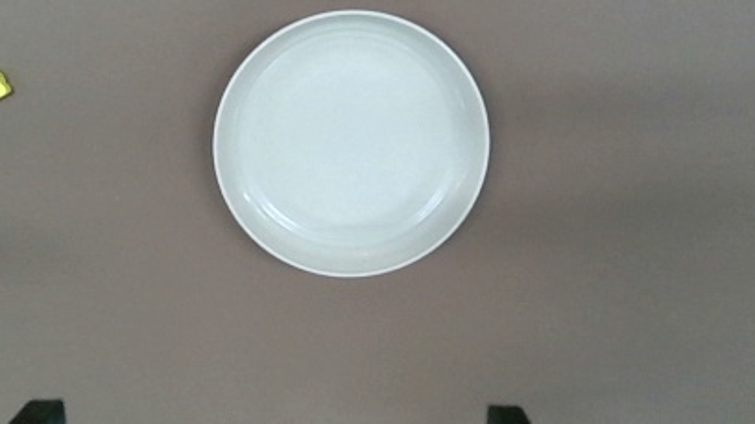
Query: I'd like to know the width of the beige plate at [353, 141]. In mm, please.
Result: Close to 199 mm.
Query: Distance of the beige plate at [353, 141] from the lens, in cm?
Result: 53.3 cm.
